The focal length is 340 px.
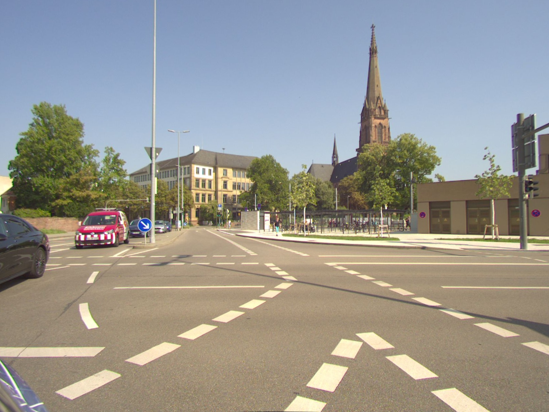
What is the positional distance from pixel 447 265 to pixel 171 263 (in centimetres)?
801

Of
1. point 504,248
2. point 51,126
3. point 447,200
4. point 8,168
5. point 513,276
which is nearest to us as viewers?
point 513,276

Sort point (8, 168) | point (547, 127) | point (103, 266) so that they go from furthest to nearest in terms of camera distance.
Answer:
point (8, 168)
point (547, 127)
point (103, 266)

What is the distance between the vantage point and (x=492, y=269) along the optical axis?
8.95m

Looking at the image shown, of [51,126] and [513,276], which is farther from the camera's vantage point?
[51,126]

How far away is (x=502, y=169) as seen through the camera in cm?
2167

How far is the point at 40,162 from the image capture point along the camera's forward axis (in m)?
62.5

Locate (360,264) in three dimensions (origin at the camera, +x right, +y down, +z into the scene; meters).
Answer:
(2.51, 1.66, 10.01)

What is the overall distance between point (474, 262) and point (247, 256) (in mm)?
7227

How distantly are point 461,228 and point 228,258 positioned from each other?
81.1 feet

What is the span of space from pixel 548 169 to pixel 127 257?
2911cm

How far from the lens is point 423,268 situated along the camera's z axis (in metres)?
9.22

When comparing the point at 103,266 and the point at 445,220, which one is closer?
the point at 103,266

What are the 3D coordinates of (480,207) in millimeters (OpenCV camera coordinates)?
(17240, 119, 28297)

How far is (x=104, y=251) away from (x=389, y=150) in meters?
70.4

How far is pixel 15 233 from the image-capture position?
8023 mm

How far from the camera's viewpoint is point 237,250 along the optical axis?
14412 millimetres

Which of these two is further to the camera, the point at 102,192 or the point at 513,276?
the point at 102,192

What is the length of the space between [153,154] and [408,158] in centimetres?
7018

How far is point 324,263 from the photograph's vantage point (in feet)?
33.5

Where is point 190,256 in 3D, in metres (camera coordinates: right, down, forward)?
(-2.87, 1.69, 11.73)

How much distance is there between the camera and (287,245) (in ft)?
60.5

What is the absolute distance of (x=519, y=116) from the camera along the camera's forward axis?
52.0 ft
